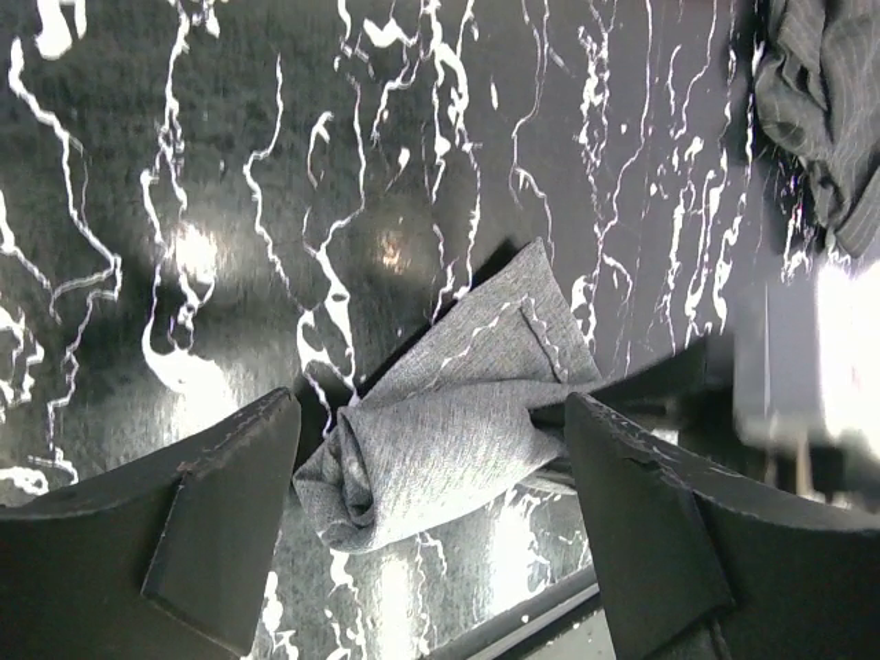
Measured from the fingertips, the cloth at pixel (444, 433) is 3 in away.
